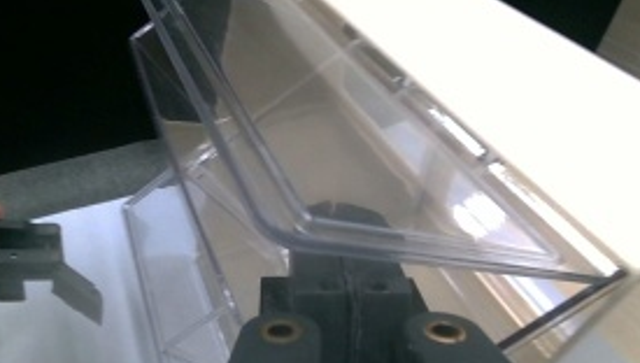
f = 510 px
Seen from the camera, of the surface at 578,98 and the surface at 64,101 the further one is the surface at 64,101.
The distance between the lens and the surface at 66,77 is 49.5 inches.
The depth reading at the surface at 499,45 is 7.3 inches.
